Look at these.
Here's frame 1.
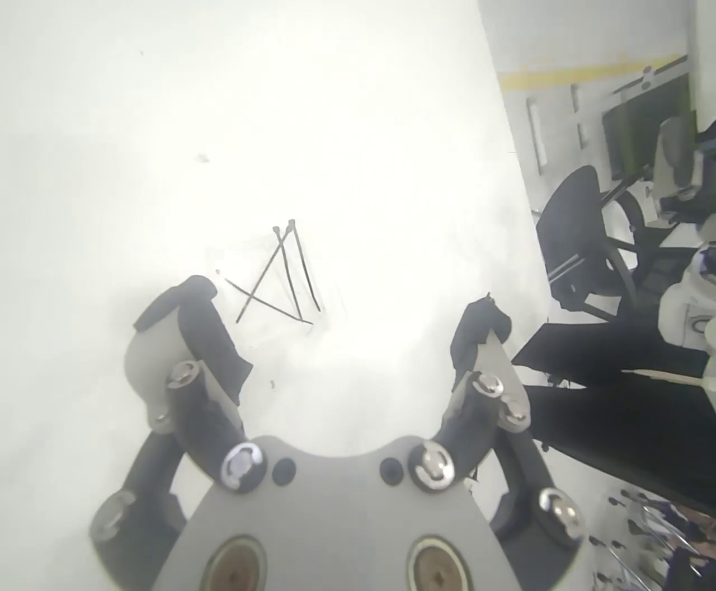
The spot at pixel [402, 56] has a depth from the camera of 12.3 inches.
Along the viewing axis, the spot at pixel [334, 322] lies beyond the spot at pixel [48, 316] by 3.9 inches.
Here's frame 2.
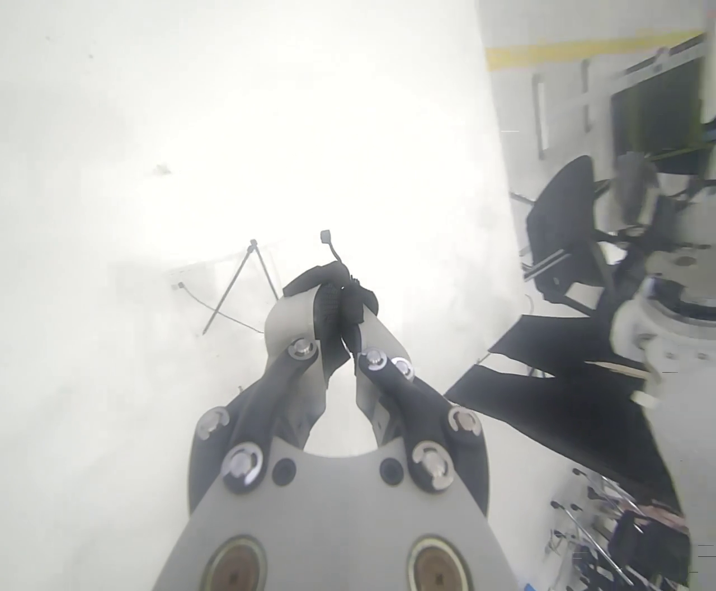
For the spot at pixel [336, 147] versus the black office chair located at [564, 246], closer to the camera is the spot at pixel [336, 147].
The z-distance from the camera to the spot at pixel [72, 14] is 6.8 inches.
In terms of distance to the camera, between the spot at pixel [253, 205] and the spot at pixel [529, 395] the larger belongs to the spot at pixel [529, 395].
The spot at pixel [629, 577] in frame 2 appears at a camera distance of 78.8 inches.
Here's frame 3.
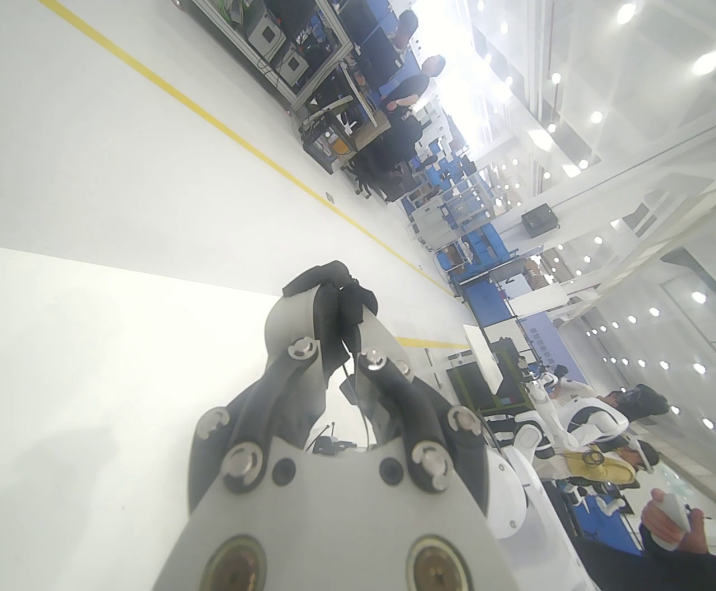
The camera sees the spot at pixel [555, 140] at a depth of 229.8 inches.
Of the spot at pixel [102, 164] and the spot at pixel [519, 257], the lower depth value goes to the spot at pixel [102, 164].
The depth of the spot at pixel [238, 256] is 54.8 inches.
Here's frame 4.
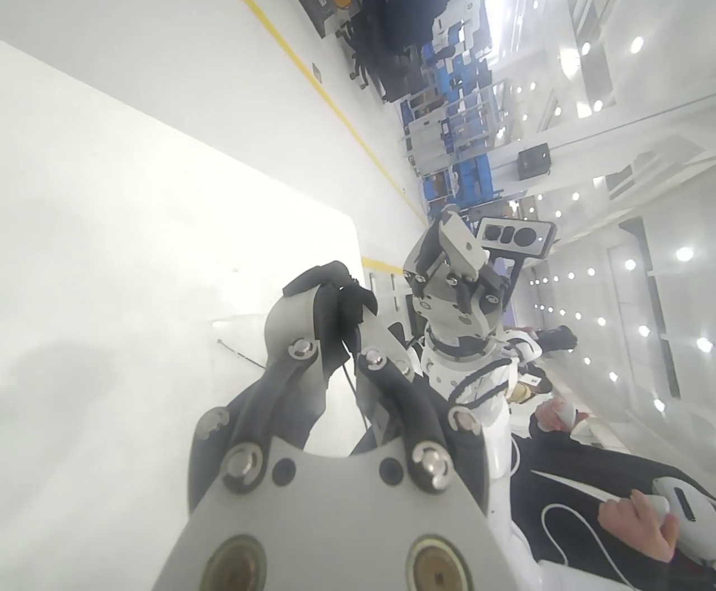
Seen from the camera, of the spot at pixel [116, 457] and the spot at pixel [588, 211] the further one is the spot at pixel [588, 211].
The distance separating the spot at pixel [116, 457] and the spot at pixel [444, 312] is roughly 12.8 inches.
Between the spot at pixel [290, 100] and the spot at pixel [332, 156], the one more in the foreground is the spot at pixel [290, 100].
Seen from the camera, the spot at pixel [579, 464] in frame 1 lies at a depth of 81.9 inches.
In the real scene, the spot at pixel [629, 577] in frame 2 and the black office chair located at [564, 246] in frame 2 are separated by 121.9 inches, point to point.
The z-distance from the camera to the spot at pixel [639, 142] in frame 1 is 76.9 inches.
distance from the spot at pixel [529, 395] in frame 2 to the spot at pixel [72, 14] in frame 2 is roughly 38.7 inches
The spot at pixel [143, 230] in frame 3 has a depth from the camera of 41.5 inches.
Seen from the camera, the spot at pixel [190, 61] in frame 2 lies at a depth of 8.2 inches.
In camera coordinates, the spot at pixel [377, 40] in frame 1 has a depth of 11.6 inches.
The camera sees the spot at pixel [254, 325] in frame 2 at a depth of 9.8 inches.
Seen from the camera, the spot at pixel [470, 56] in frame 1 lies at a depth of 14.6 inches.
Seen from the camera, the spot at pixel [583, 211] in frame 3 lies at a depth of 218.2 inches.
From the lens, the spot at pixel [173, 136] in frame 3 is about 55.2 inches away.
